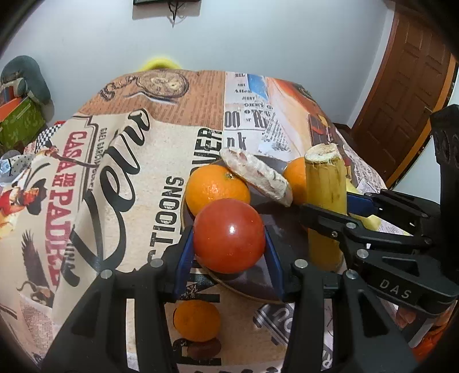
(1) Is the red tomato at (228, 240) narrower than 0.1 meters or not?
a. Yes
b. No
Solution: a
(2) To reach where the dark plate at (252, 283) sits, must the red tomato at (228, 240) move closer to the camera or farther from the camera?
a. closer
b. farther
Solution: b
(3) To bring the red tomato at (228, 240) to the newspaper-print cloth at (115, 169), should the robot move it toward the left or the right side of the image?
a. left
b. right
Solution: a
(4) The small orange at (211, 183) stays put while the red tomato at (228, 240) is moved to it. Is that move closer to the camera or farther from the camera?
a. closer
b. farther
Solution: b
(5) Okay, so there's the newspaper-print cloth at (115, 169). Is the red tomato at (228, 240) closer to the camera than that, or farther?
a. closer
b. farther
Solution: a
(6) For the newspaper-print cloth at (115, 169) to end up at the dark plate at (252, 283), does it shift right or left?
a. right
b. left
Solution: a
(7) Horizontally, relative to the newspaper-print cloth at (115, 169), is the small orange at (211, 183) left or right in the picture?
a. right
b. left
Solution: a
